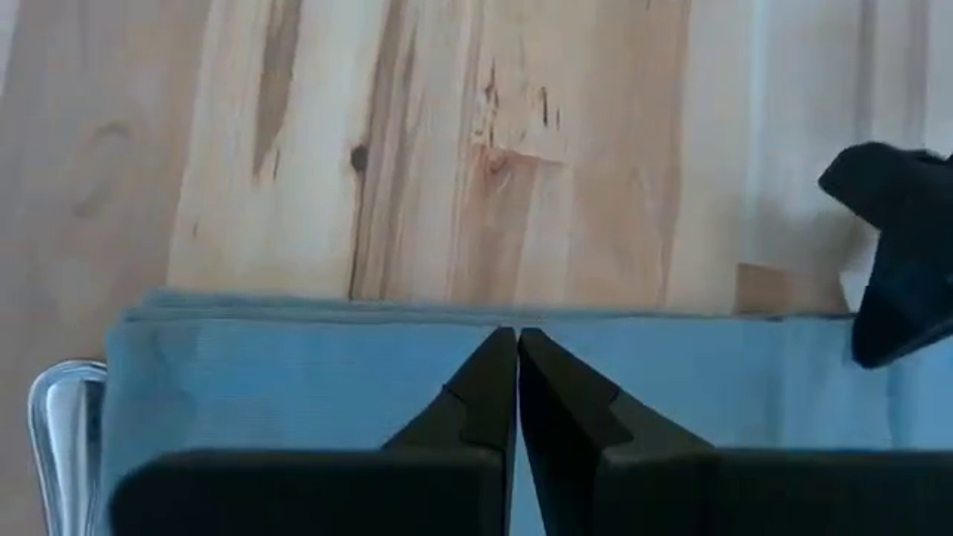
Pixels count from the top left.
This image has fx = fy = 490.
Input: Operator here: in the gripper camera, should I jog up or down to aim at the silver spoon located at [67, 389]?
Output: Down
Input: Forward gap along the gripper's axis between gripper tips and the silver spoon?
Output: Approximately 10 millimetres
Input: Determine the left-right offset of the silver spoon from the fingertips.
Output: 117 millimetres to the left
